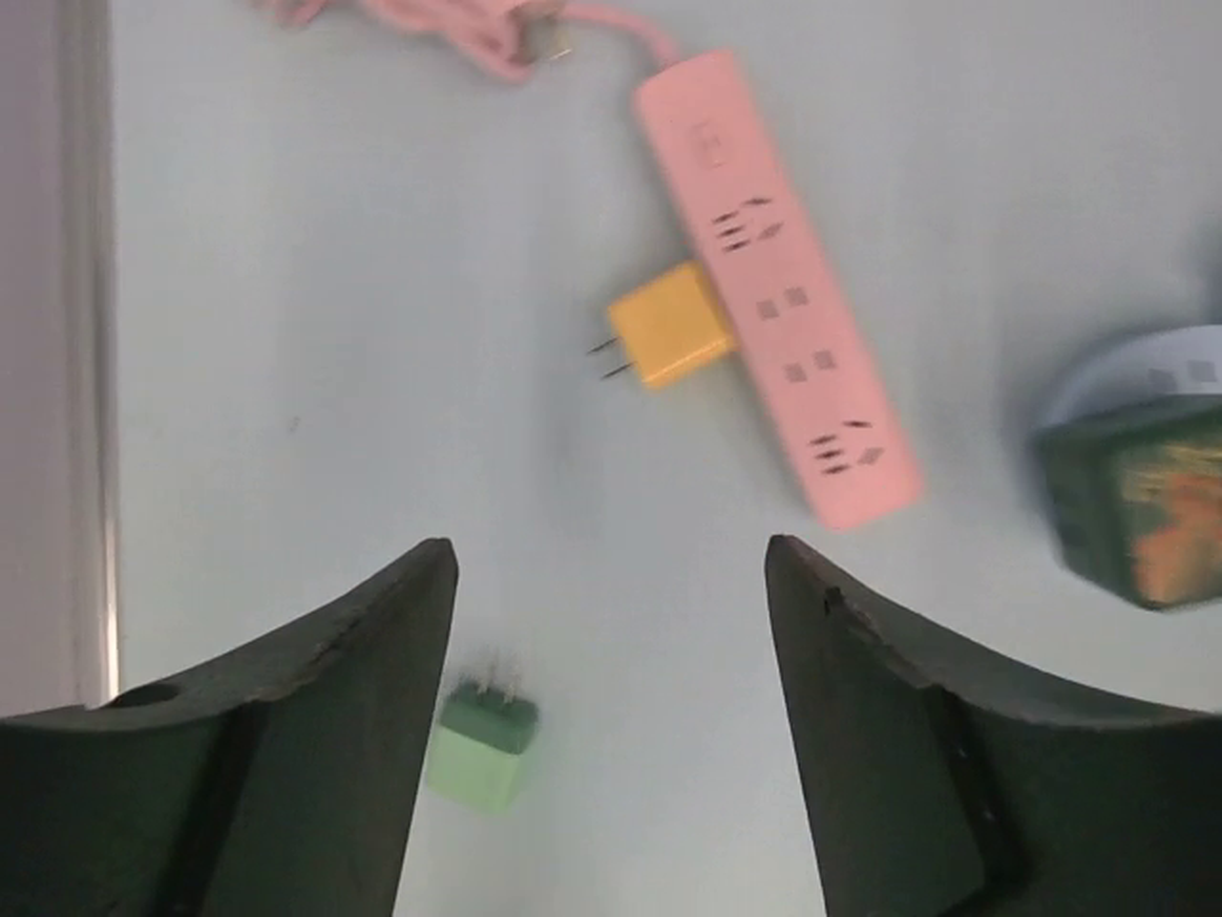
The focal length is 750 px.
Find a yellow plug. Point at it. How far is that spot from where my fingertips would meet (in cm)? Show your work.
Where the fingertips would meet: pixel (608, 553), depth: about 14.9 cm
Yellow plug: pixel (663, 327), depth: about 30.9 cm
Ahead = object depth - fingertip depth = 30.9 - 14.9 = 16.0 cm
Right of the fingertips: about 2.1 cm
Down from the fingertips: about -7.4 cm
Straight-line distance = sqrt(ahead^2 + right^2 + down^2) = sqrt(16.0^2 + 2.1^2 + (-7.4)^2) = 17.8 cm
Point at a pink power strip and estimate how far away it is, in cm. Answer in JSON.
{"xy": [779, 287], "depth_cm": 29.8}
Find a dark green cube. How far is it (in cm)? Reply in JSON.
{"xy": [1146, 497], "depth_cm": 21.6}
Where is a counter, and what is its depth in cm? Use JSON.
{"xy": [344, 381], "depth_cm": 36.6}
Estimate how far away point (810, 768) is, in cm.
11.5
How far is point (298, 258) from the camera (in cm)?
37.0
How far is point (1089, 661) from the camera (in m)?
0.303
